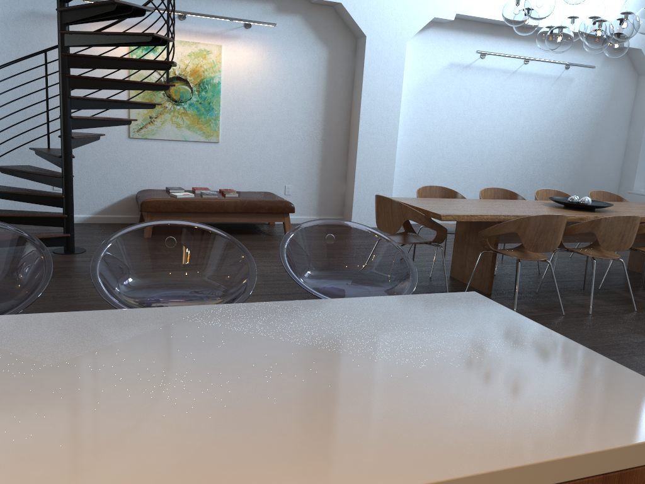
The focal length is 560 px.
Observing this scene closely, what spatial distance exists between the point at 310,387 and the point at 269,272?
409 cm

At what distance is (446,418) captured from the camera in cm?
107

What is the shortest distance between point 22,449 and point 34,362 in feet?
1.11

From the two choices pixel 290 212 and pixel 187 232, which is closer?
pixel 187 232

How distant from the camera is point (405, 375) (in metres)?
1.24

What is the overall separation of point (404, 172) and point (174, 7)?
4158mm

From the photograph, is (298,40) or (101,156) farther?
(298,40)

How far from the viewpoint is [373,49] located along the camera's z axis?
7366 mm

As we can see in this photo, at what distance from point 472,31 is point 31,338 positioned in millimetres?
8120

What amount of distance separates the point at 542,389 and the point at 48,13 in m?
6.80

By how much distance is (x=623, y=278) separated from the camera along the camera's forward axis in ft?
19.5

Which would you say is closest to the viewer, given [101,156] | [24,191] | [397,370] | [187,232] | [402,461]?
[402,461]

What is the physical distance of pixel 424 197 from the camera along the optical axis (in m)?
5.87

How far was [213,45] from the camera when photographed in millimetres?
6927

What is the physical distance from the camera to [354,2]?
23.4ft

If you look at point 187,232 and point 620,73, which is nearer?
point 187,232

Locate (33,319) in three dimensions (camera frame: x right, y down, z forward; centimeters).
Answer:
(-73, 20, 142)

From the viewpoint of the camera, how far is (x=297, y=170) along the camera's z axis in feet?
25.2

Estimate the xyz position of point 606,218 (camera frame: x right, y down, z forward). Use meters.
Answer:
(2.32, -0.19, 4.55)

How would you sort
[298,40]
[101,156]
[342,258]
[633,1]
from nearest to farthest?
[342,258], [101,156], [298,40], [633,1]

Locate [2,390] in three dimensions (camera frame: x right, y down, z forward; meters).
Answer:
(-0.61, 0.28, 1.06)

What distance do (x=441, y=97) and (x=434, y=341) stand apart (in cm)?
730

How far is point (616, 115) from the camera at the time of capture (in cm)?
944
